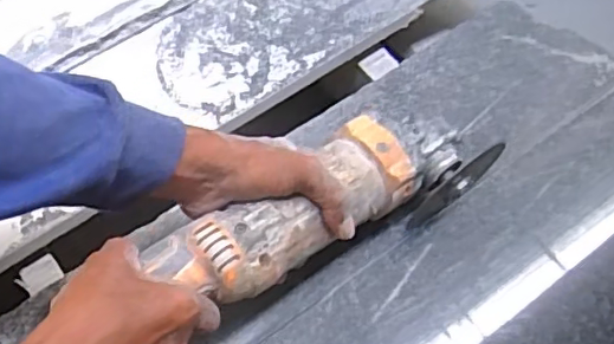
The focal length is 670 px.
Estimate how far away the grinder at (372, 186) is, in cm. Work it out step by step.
Edges: (143, 265), (503, 145)
Actual size ≈ 28.8 cm
Size in the image = √((503 − 143)² + (265 − 145)²) = 379 px
Distance from the camera = focal length × actual size ÷ size in the image = 670 × 28.8 ÷ 379 = 50.9 cm
